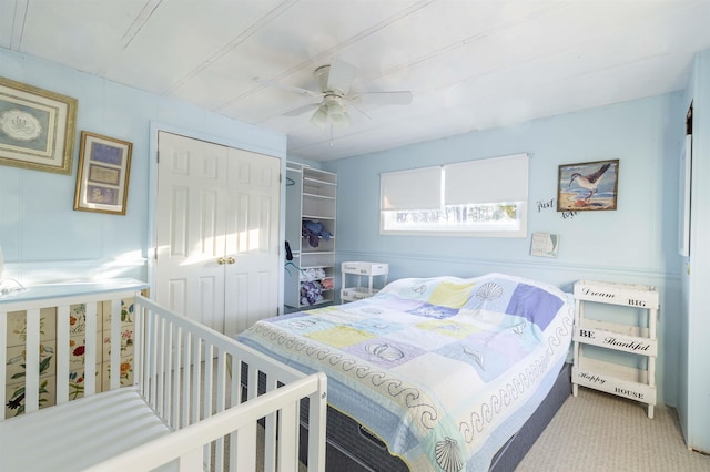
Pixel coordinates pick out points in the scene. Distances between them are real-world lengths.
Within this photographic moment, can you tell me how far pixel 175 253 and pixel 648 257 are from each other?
3.77 m

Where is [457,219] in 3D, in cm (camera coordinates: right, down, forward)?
(111, -17, 348)

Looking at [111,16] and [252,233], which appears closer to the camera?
[111,16]

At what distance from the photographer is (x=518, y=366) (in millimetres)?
1723

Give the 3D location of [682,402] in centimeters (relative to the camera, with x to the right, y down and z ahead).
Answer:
(212, 108, 209)

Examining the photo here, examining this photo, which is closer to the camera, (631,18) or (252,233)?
(631,18)

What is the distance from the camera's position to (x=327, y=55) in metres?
1.95

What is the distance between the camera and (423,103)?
104 inches

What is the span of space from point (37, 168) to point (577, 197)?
13.0ft

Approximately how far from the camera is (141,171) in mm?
2590

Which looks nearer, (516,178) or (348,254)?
(516,178)

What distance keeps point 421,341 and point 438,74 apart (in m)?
1.73

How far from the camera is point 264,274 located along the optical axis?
341cm

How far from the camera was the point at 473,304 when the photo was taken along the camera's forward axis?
258 centimetres

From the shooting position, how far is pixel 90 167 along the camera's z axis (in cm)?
230

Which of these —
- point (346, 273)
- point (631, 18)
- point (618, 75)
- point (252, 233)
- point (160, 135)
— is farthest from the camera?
point (346, 273)

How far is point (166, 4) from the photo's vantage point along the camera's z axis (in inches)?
62.0

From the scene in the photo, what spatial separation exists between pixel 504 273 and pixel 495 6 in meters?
2.24

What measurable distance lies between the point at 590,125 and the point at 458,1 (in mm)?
1874

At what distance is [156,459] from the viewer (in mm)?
609

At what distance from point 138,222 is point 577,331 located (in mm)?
3518

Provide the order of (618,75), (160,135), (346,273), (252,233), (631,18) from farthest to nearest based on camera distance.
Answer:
(346,273)
(252,233)
(160,135)
(618,75)
(631,18)

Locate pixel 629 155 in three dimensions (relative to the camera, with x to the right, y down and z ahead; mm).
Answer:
(2126, -623, 2494)
